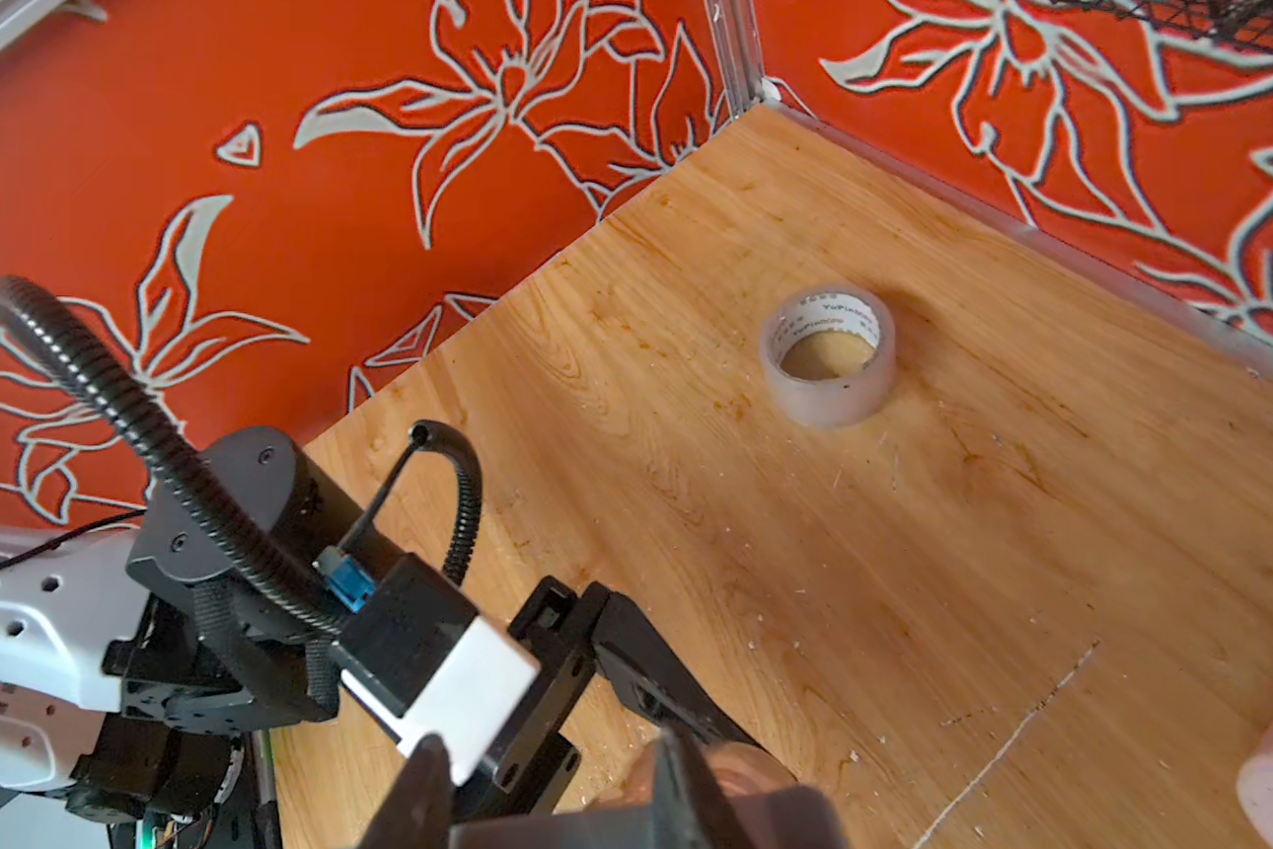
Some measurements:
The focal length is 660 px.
gripper aperture needed for the tape roll? (Unit: cm) Answer in a sentence. The tape roll has a width of 9.5 cm.
Distance of the tape roll from the lens? (Unit: cm) Answer in a sentence. The scene depth at the tape roll is 47.7 cm.
